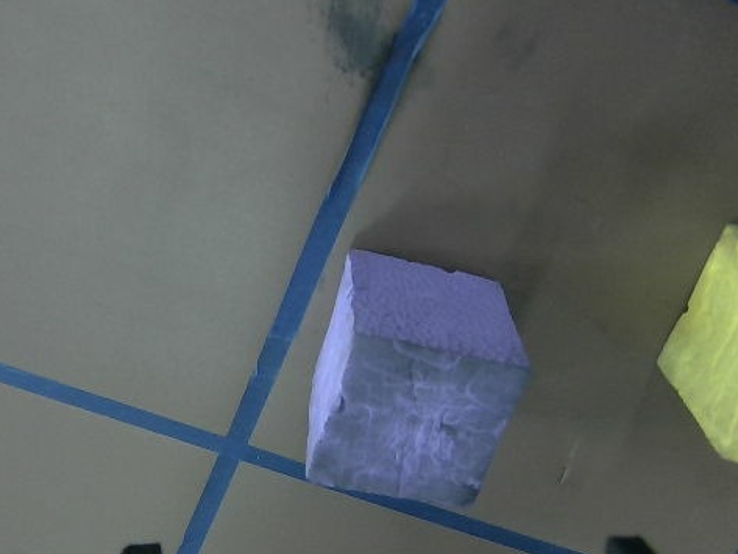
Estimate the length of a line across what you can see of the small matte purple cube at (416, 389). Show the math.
True size ≈ 8.2 cm
Edges: (392, 497), (444, 270)
Apparent size = √((444 - 392)² + (497 - 270)²) = 233 px
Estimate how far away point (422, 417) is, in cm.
23.2
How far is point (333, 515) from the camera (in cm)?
33.3
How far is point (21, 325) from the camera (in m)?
0.29
